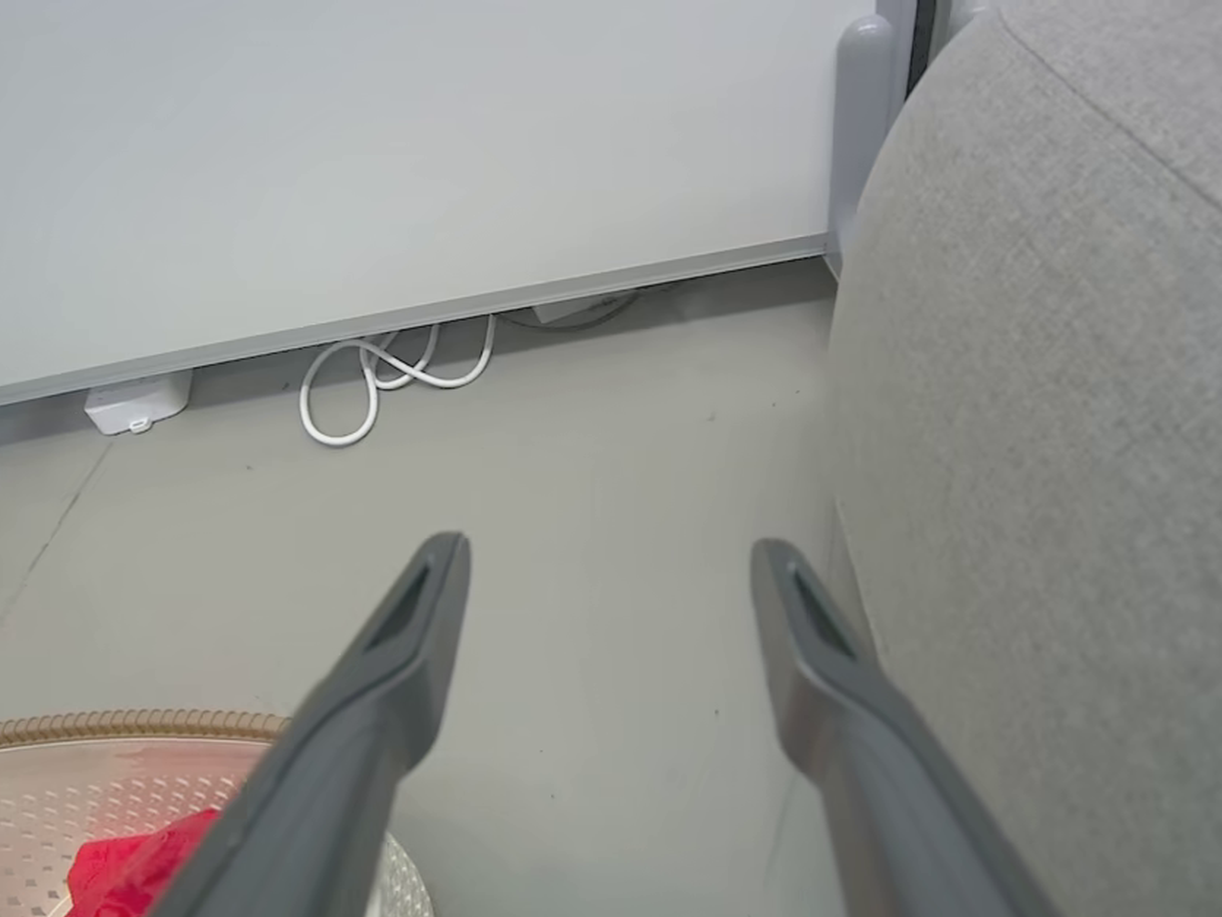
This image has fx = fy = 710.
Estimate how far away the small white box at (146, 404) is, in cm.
69.0
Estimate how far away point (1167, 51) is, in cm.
17.4
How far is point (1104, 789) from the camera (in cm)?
14.7
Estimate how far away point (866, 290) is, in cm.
29.1
